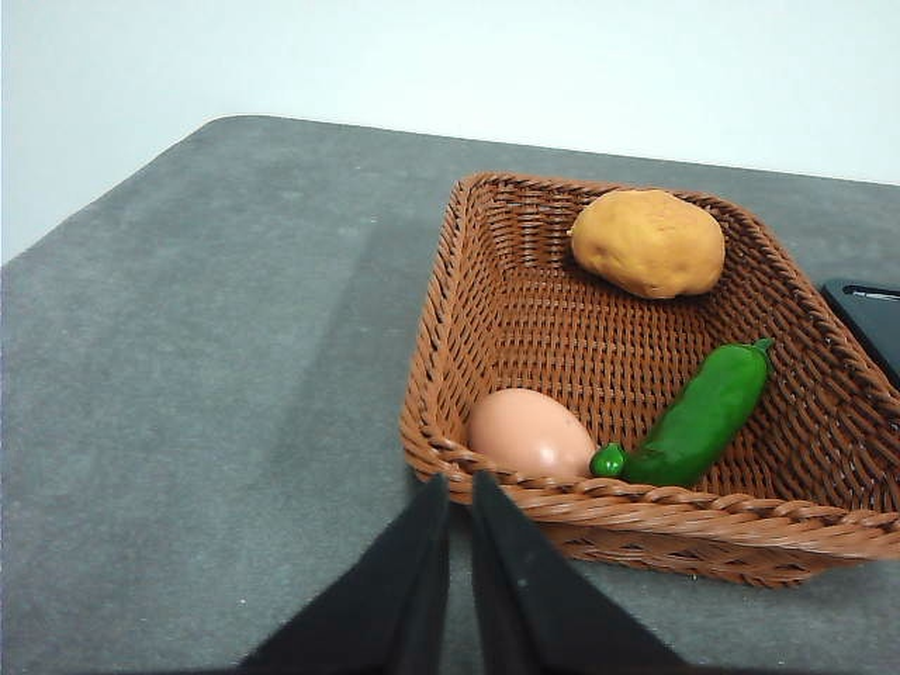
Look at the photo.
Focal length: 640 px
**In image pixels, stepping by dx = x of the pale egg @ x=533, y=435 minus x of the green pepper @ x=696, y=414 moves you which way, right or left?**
left

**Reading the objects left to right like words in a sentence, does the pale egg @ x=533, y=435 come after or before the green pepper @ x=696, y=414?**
before

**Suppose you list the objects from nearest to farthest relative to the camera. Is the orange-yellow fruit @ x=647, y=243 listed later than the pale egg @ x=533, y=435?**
yes

